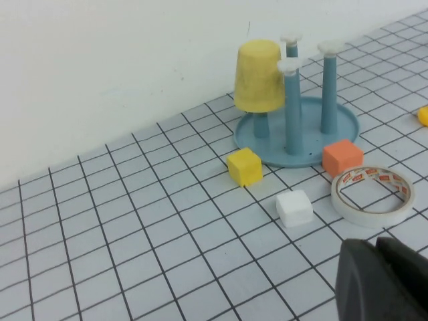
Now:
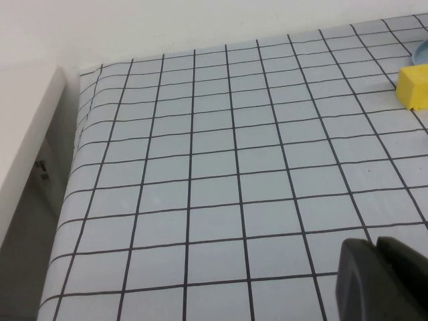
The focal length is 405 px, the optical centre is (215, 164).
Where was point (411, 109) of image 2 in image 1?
[244, 186]
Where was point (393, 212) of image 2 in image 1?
[250, 286]
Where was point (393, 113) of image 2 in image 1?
[232, 193]
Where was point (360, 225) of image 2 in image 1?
[230, 306]
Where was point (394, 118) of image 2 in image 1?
[233, 198]
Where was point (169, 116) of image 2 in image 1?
[42, 249]
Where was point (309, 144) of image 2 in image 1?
[175, 241]
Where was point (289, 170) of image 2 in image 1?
[165, 272]
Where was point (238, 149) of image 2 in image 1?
[116, 265]
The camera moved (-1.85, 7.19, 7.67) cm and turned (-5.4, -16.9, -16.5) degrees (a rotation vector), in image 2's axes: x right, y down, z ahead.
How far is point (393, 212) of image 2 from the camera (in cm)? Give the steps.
Match in image 1: (250, 286)
Lens distortion: small
With the camera's turn undone = (250, 286) rotated by (5.4, 16.9, 16.5) degrees = (340, 274)
Shift in y = 274 - 212 = 62 px
Pixels from centre = 274 - 164 = 110 px
Depth = (focal length * move down - pixels from centre * move ahead) / shift = (405 * 7.19 - 110 * 7.67) / 62 = (2911.95 - 843.7) / 62 = 2068.25 / 62 = 33.4 cm
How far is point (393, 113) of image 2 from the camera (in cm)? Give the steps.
Match in image 1: (232, 193)
Lens distortion: small
With the camera's turn undone = (232, 193) rotated by (5.4, 16.9, 16.5) degrees = (351, 177)
Shift in y = 177 - 113 = 64 px
Pixels from centre = 177 - 164 = 13 px
Depth = (focal length * move down - pixels from centre * move ahead) / shift = (405 * 7.19 - 13 * 7.67) / 64 = (2911.95 - 99.71) / 64 = 2812.24 / 64 = 43.9 cm
